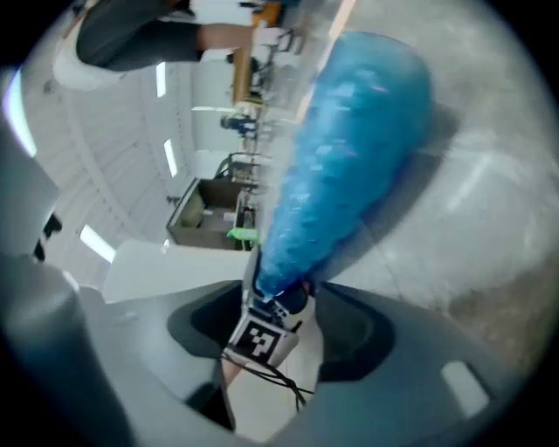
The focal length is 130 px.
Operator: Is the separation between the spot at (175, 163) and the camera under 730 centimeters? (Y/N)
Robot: Y
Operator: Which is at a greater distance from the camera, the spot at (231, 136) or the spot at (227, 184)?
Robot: the spot at (231, 136)
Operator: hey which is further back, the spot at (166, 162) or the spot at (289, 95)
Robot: the spot at (166, 162)
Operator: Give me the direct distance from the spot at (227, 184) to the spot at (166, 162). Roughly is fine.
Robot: about 356 centimeters
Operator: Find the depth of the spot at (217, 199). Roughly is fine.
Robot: about 156 centimeters
